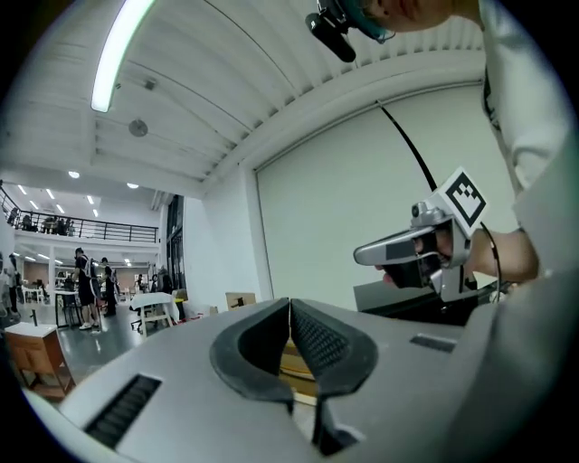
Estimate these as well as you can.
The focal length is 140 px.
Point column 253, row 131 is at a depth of 5.0 ft.
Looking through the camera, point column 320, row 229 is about 4.2 ft away.
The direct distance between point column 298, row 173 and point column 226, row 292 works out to 5.8 ft.
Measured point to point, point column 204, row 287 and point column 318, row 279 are 6.5 ft apart.
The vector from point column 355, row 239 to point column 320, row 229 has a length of 1.1 ft.
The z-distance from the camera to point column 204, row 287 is 6.7 ft.
